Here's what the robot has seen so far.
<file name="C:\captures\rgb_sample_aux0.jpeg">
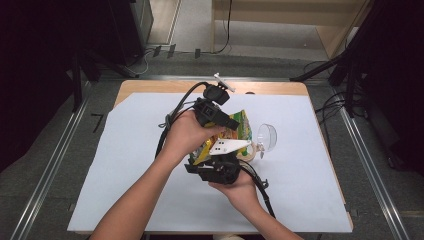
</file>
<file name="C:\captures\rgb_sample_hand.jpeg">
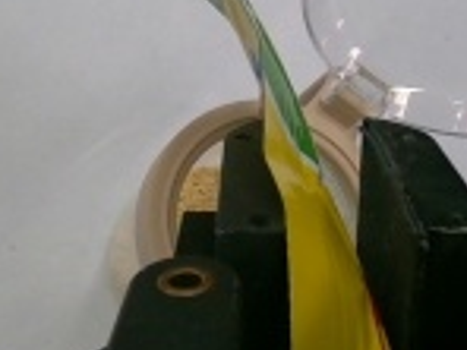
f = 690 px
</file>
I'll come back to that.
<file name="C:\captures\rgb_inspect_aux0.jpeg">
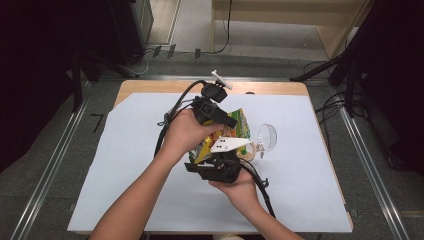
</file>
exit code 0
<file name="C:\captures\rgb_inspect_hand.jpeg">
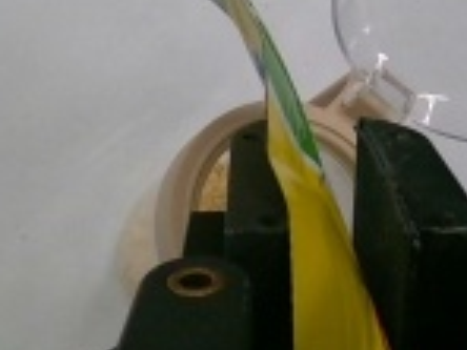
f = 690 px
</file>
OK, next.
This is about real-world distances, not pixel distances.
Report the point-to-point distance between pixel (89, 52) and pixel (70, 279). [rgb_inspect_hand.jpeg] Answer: 9.8 centimetres
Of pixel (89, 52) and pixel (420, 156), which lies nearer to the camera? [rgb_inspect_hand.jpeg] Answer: Pixel (420, 156)
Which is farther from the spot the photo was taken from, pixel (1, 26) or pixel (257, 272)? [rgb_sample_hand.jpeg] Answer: Pixel (1, 26)
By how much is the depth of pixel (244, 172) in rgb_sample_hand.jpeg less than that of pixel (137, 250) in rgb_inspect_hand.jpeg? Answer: 18.2 centimetres
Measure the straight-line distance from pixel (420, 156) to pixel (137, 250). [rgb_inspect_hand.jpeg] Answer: 20.3 centimetres
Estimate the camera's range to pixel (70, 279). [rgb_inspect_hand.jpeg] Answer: 27.5 centimetres
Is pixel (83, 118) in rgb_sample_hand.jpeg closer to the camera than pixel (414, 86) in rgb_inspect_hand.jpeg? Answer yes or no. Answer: No
